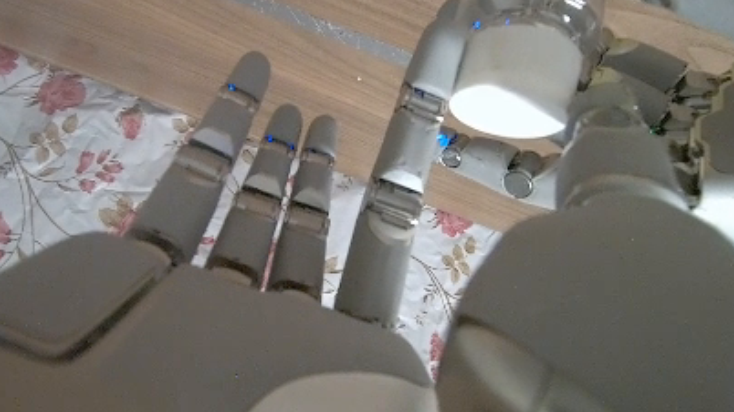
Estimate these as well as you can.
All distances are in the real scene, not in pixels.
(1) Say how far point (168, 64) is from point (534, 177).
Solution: That's roughly 425 mm.
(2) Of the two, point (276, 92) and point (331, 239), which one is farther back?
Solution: That would be point (331, 239).
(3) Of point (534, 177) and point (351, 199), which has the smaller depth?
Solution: It looks like point (534, 177) is nearer.
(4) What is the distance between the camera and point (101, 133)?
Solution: Somewhere near 523 mm.
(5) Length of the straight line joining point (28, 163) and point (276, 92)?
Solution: I get 348 mm.
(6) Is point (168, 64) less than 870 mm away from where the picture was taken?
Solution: yep
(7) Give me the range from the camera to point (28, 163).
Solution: Depth: 490 mm.
